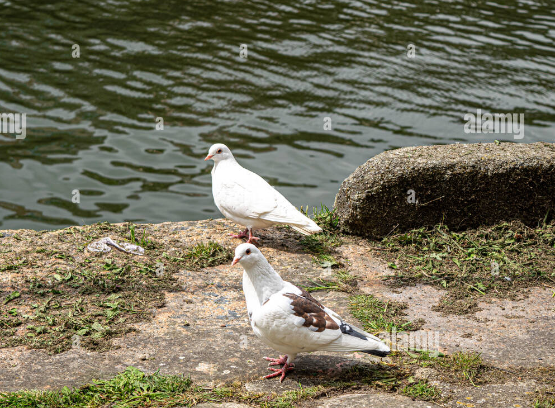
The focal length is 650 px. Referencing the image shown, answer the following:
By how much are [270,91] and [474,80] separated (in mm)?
3867

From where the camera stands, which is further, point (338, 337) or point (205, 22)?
point (205, 22)

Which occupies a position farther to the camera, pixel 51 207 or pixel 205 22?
pixel 205 22

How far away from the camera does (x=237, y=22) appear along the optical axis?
1402 cm

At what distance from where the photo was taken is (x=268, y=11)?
14.8 metres

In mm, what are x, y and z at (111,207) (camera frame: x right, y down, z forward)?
(-2175, 47, 8457)

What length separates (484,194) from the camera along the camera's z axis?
6071mm

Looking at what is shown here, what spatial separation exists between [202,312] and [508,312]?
7.61ft

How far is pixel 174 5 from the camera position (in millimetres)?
14717

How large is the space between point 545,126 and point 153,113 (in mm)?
6456

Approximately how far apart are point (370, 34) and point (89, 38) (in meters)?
5.74

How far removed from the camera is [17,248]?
5773mm

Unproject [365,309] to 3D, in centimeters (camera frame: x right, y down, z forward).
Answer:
(67, 81, 498)

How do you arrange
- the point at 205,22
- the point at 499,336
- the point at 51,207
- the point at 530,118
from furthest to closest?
the point at 205,22
the point at 530,118
the point at 51,207
the point at 499,336

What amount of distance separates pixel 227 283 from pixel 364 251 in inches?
53.5

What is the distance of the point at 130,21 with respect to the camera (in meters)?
13.7

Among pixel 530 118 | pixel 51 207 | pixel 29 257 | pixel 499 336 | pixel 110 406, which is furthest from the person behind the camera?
pixel 530 118

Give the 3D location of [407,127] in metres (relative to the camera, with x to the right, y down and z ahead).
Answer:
(2.11, -1.25, 10.80)

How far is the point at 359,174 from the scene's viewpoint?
6147 mm

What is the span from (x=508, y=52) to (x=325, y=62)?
12.6 feet

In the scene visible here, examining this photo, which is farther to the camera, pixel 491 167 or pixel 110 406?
pixel 491 167

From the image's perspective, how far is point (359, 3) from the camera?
612 inches

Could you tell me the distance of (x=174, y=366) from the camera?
14.0 feet
